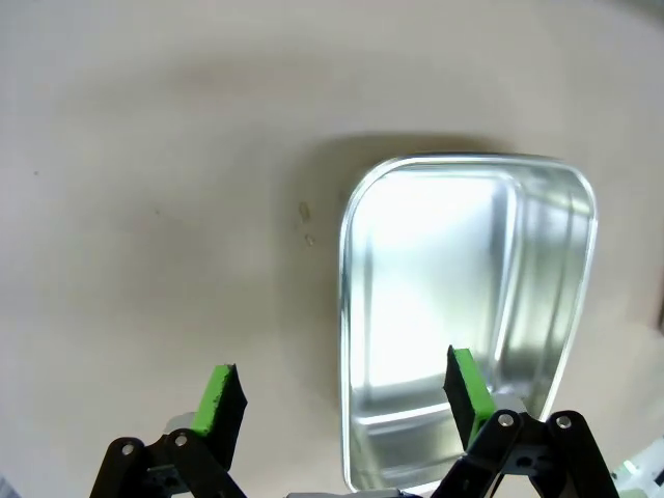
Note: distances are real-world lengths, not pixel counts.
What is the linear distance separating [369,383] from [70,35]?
0.26 meters

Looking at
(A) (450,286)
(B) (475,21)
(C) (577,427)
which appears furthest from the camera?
(A) (450,286)

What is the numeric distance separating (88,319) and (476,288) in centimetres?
22.6

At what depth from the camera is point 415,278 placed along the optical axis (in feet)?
0.67

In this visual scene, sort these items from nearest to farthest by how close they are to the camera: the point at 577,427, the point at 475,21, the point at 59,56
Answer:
the point at 577,427 < the point at 59,56 < the point at 475,21

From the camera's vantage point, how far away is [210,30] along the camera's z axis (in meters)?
0.15

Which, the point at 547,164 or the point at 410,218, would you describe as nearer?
the point at 547,164

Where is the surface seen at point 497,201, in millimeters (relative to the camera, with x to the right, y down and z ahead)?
(94, -30, 200)

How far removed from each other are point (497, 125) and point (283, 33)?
122 mm

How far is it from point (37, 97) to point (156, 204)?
9.0 cm

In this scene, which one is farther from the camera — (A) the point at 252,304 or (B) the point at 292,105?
(A) the point at 252,304

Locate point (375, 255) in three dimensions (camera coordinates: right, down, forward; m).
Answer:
(0.022, 0.001, 0.194)

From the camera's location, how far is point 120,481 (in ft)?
0.24

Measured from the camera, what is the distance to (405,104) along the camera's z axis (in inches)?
6.84

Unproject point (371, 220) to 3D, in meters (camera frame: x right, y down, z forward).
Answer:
(0.019, -0.017, 0.188)

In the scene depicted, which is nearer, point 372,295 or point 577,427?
point 577,427

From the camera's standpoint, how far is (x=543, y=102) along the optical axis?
0.19 m

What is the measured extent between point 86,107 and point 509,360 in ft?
0.93

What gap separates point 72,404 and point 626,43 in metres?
0.46

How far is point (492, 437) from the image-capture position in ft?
0.29

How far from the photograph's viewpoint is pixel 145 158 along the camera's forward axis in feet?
0.52

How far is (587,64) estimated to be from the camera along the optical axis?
18.2 cm

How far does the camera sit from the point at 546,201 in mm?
180
